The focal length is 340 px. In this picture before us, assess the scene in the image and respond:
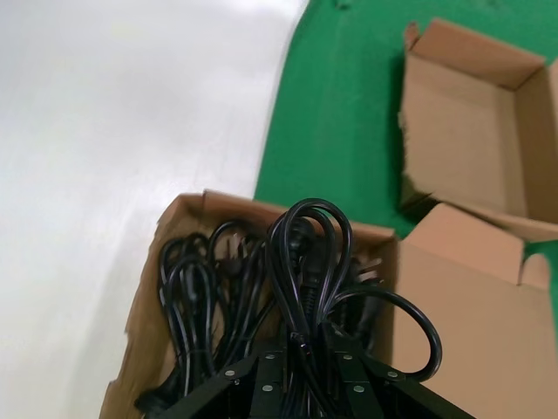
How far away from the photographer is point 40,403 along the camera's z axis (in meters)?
0.265

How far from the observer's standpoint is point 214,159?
14.29 inches

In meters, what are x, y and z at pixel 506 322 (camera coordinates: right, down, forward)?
(0.235, 0.116, 0.352)

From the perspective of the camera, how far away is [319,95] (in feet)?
1.371

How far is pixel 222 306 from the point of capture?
1.003ft

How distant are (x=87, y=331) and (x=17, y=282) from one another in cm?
7.3

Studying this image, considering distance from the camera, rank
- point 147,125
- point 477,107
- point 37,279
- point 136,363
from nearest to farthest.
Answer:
1. point 136,363
2. point 37,279
3. point 147,125
4. point 477,107

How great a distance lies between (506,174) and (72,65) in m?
0.535

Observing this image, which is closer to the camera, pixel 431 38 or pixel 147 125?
pixel 147 125

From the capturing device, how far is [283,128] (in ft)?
1.283

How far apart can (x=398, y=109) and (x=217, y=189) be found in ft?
0.843

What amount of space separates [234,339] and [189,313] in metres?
0.044

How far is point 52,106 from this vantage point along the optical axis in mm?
343

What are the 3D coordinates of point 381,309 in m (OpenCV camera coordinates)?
(0.089, 0.086, 0.301)

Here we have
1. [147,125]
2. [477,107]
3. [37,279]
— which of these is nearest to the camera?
[37,279]

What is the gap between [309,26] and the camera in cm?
44.8

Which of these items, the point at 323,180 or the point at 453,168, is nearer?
the point at 323,180

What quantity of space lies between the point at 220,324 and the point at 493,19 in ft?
2.019

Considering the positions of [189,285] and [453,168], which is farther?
[453,168]

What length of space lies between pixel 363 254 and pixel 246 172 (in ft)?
0.489

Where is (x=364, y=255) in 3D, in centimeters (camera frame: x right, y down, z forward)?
(8.4, 4.5, 34.7)

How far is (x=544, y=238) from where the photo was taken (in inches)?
15.15

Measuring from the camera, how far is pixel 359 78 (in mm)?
441
